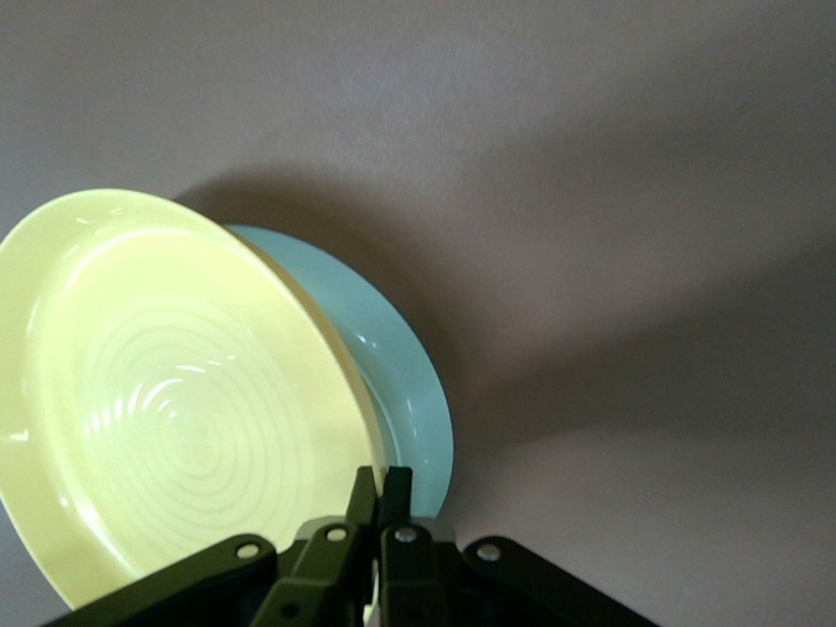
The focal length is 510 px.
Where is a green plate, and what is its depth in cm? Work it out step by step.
Location: (399, 378)
Edge pixels: (294, 237), (449, 479)
Size in the image = sqrt((449 - 294)^2 + (479 - 237)^2) = 287 px
Actual size: about 11.9 cm
Depth = focal length * actual size / size in the image = 510 * 11.9 / 287 = 21.1 cm
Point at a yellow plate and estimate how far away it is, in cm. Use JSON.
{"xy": [170, 392], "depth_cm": 19.0}
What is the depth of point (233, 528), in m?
0.194
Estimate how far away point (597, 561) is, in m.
0.207
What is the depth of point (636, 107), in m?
0.154
